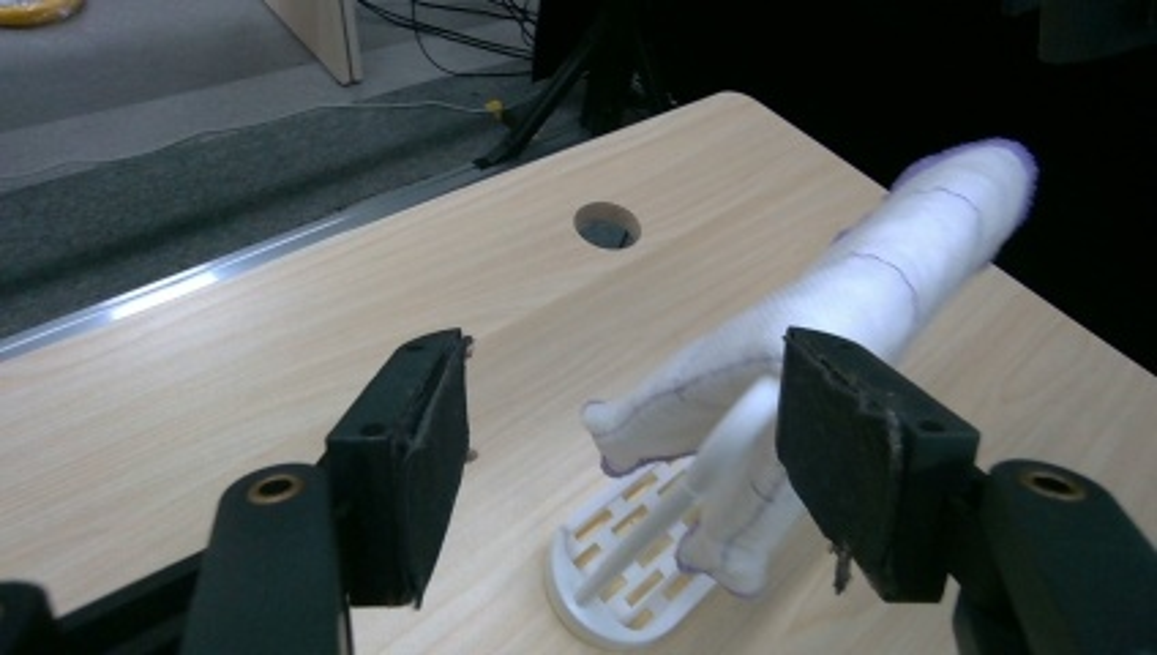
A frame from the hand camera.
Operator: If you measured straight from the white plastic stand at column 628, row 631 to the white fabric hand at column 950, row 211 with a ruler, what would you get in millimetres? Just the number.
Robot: 196
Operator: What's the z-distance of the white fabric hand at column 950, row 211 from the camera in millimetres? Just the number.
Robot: 157
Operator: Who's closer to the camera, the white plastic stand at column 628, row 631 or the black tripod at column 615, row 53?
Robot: white plastic stand
